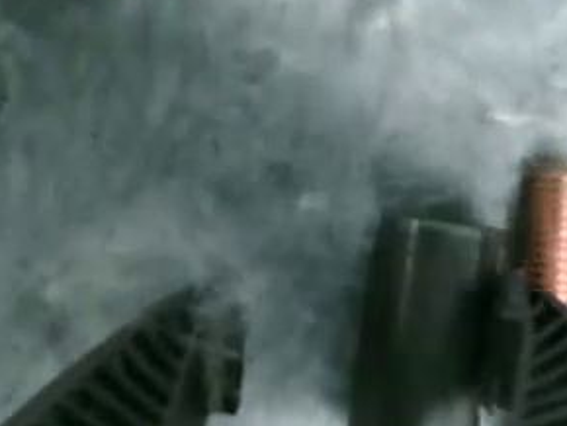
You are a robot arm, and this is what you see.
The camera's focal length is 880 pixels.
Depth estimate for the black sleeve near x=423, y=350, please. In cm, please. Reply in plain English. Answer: From the lens, the black sleeve near x=423, y=350 is about 11.1 centimetres away.
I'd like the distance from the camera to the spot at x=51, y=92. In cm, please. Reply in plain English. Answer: In this image, the depth of the spot at x=51, y=92 is roughly 12.9 centimetres.
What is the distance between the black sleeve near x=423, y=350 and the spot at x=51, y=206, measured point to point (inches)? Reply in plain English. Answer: distance from the black sleeve near x=423, y=350 to the spot at x=51, y=206 is roughly 2.2 inches
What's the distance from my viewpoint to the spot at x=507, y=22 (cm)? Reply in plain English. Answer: From the lens, the spot at x=507, y=22 is about 12.8 centimetres away.
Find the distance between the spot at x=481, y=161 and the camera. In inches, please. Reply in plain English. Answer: The z-distance from the camera to the spot at x=481, y=161 is 5.1 inches.
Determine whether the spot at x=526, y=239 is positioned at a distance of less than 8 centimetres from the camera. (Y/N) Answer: N
